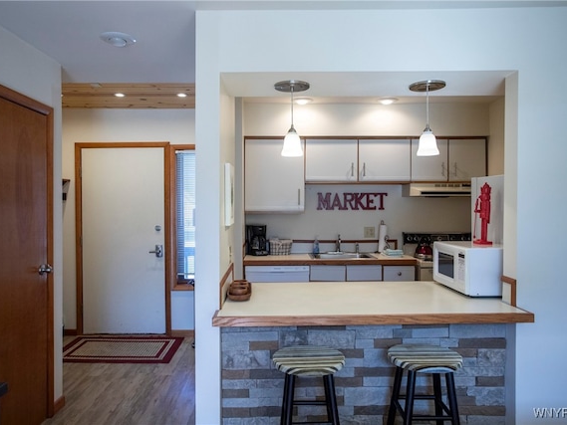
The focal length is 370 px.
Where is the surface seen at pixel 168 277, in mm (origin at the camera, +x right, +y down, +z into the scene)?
(-1210, 684, 3894)

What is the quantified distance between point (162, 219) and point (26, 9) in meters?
2.36

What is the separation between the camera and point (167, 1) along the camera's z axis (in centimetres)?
176

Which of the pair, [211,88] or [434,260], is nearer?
[211,88]

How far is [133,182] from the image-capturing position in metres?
3.91

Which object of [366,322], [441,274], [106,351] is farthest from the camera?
[106,351]

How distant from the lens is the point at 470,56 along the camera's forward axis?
76.6 inches

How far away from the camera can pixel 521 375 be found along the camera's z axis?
195cm

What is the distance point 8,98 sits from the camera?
6.73ft

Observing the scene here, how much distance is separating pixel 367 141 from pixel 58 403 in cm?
338

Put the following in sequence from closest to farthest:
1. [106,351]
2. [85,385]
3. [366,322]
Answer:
[366,322] < [85,385] < [106,351]

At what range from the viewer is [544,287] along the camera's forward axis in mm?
1959

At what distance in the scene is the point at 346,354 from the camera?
77.8 inches

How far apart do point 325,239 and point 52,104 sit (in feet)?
9.10

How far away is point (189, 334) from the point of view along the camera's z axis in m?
3.94

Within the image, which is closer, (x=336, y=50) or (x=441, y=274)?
(x=336, y=50)

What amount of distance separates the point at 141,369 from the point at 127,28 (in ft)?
8.72

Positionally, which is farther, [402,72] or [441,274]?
[441,274]

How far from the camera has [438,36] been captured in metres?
1.94

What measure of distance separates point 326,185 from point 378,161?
0.59m

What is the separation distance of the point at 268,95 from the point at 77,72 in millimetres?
1467

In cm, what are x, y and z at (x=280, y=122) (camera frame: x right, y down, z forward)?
(-3, -90, 373)

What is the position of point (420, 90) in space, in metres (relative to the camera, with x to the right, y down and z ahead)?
(0.81, -0.72, 2.22)
